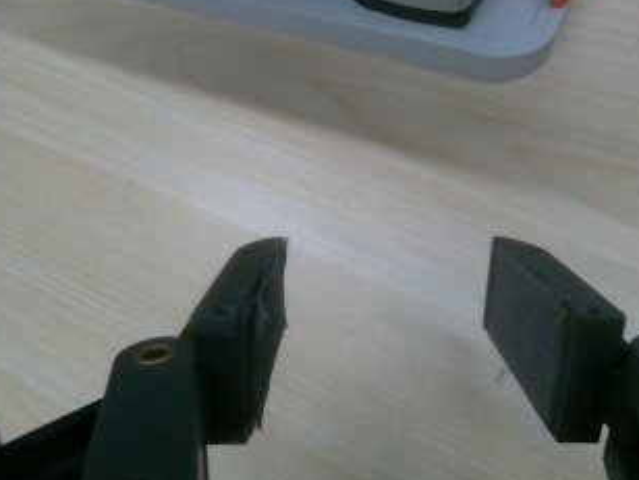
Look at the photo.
Q: The surface at column 631, row 466 vs the surface at column 548, row 80: is the first one farther from the camera? (yes/no)
A: no
Q: Find the real distance, not the image one, between the surface at column 631, row 466 and the surface at column 152, row 152.
A: about 18.2 centimetres
Q: I want to know how far the surface at column 353, row 34 is from the camera.
A: about 18.2 centimetres
Q: Quick check: how far is the surface at column 465, row 17 from the surface at column 548, row 80?
A: about 4.0 centimetres
Q: How far does the surface at column 152, row 152 lie from the point of view of this shot?
A: about 18.8 centimetres
Q: Where along the depth axis is the surface at column 413, row 59, counting from the camera?
A: about 17.8 centimetres
Q: Estimate how far from the lens the surface at column 579, row 144 is.
A: about 15.4 centimetres
Q: The surface at column 465, row 17 is how far from the camera?
A: about 16.7 centimetres
